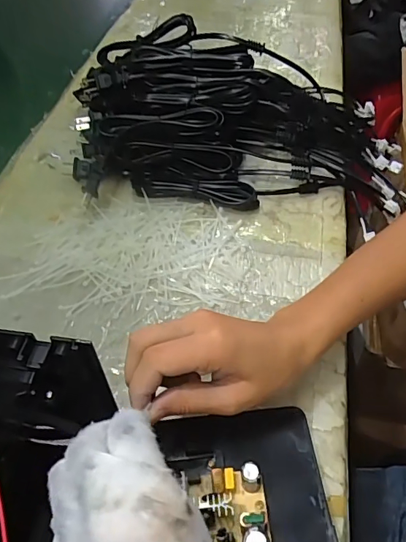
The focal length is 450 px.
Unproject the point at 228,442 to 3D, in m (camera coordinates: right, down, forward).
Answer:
(0.019, 0.126, 0.331)

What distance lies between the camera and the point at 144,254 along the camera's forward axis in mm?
456

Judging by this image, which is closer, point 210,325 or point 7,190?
point 210,325

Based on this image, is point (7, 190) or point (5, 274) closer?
point (5, 274)

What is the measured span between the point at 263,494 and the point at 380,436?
670 mm

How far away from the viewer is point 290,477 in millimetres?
313

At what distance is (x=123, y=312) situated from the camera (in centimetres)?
42.0

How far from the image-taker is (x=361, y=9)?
132.0 centimetres

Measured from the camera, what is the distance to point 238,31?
818 mm

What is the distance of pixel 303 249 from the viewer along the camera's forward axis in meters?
0.462

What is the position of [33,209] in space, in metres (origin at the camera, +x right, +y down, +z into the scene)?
(-0.195, -0.070, 0.517)

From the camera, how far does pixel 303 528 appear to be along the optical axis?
29.0 cm

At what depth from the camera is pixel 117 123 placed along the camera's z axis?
1.695 feet

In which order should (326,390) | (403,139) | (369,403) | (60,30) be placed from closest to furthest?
(326,390), (403,139), (369,403), (60,30)

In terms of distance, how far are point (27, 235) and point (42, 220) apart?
0.084 ft

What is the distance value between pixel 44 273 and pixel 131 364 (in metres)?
0.209

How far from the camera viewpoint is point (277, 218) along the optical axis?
49.6cm

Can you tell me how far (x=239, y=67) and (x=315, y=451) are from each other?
0.418 m

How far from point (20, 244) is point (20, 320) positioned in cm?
9.8

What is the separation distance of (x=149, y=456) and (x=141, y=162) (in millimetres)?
383

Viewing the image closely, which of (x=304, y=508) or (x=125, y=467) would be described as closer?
(x=125, y=467)

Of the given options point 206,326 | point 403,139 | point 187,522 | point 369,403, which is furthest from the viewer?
point 369,403

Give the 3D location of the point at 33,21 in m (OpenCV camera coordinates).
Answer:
(-0.557, -0.820, 1.477)
